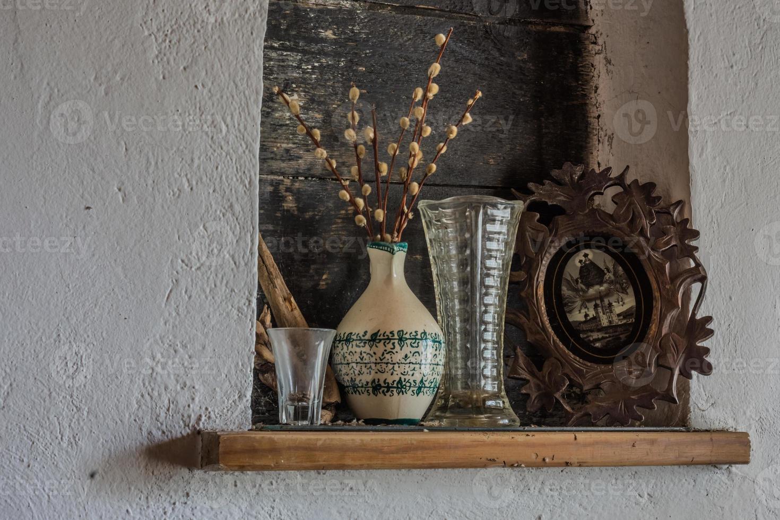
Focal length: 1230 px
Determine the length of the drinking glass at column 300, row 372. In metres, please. 0.10 m
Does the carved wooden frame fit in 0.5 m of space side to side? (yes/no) Yes
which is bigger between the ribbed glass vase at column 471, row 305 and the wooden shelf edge The wooden shelf edge
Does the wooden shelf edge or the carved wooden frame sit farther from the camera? The carved wooden frame
